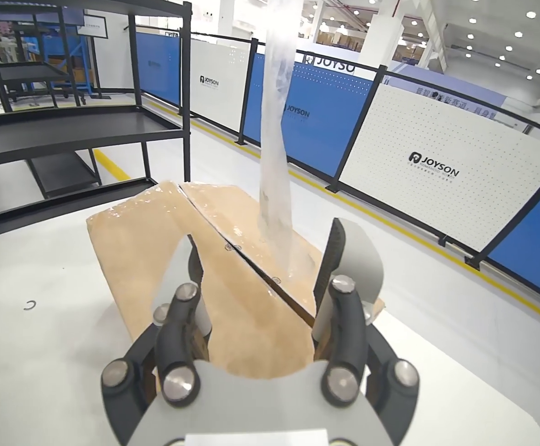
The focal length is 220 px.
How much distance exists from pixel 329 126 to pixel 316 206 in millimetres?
969

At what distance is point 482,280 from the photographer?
5.425 ft

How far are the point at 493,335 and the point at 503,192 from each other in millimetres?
1090

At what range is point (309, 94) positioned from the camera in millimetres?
2350

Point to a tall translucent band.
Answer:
[275, 166]

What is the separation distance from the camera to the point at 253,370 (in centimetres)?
15.3

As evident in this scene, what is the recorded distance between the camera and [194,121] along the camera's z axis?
3.399m

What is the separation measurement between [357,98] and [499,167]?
128.3 cm

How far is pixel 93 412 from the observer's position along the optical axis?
24.0 centimetres

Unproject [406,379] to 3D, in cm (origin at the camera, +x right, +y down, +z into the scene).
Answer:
(4.2, 4.9, 6.4)

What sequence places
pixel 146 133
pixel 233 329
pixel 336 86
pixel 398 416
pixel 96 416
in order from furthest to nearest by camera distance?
pixel 336 86
pixel 146 133
pixel 96 416
pixel 233 329
pixel 398 416

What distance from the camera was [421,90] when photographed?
1.743 meters

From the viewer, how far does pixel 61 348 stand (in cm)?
28.4

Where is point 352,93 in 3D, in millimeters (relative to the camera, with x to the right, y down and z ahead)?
(780, -1213, 2083)

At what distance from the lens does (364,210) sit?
215.3 cm

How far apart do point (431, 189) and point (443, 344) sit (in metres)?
1.335

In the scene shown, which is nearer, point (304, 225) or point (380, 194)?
point (304, 225)

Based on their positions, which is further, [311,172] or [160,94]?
[160,94]

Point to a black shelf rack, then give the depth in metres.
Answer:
(78, 128), 0.641 metres
